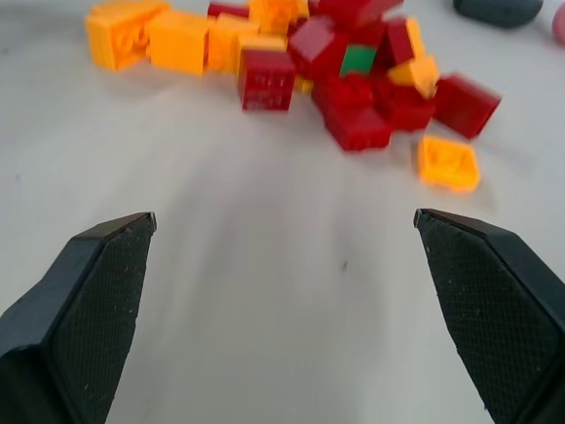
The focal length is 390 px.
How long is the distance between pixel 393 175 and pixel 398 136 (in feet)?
0.139

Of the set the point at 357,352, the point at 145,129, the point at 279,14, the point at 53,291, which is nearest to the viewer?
the point at 53,291

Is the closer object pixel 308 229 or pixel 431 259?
pixel 431 259

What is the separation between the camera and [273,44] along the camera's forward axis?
0.249 metres

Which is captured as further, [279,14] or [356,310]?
[279,14]

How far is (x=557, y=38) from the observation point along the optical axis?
0.460 m

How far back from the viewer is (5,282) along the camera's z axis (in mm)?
139

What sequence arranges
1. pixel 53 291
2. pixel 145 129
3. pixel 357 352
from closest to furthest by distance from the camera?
1. pixel 53 291
2. pixel 357 352
3. pixel 145 129

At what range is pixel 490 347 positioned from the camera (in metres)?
0.074

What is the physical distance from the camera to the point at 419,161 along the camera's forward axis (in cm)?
23.7

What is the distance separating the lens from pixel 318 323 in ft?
0.503

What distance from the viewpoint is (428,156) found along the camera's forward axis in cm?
23.4

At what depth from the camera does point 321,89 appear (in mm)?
255

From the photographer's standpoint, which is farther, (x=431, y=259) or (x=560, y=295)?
(x=431, y=259)

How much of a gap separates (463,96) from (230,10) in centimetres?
17.7

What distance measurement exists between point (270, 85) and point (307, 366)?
16.5 cm

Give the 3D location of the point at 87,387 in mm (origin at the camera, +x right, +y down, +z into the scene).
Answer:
(-33, 30, 64)

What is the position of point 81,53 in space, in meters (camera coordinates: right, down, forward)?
(-0.145, -0.114, 0.267)

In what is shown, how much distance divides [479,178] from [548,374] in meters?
0.200

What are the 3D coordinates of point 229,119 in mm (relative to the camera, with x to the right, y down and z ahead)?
(-34, -59, 242)

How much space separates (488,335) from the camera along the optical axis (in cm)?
7.5

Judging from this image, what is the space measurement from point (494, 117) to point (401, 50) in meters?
0.097

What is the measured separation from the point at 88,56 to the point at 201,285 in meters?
0.208
